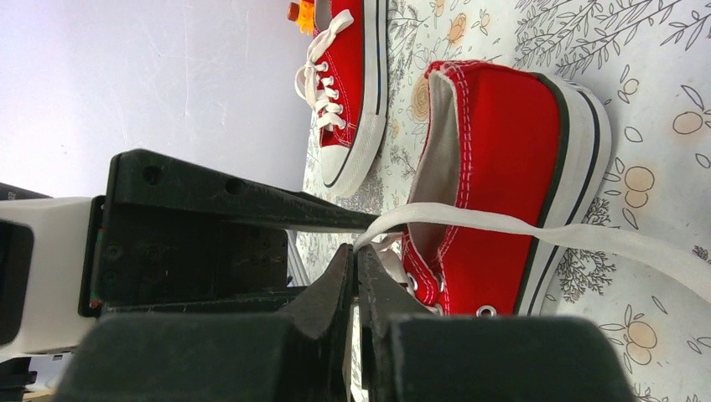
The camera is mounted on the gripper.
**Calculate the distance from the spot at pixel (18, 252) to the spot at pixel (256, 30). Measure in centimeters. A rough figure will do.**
Looks like 61 centimeters.

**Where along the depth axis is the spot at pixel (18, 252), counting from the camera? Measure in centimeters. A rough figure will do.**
That's 13 centimeters.

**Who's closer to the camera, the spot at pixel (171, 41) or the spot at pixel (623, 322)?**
The spot at pixel (623, 322), by the look of it.

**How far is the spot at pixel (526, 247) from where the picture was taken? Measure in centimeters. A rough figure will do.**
Its depth is about 15 centimeters.

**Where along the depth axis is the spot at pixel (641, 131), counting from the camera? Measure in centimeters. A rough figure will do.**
The depth is 14 centimeters.

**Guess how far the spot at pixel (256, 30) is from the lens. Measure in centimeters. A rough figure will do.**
Close to 64 centimeters.

